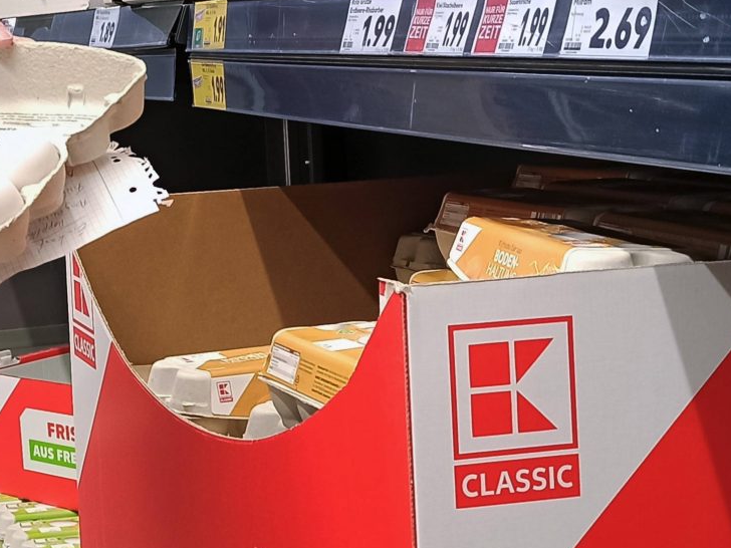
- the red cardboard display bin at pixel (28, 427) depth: 2.83 m.
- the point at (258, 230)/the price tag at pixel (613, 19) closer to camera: The price tag at pixel (613, 19).
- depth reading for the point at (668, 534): 1.24 m.
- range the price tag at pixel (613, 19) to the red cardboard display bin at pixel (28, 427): 1.68 m.
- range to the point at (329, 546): 1.31 m.
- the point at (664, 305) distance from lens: 1.23 m.
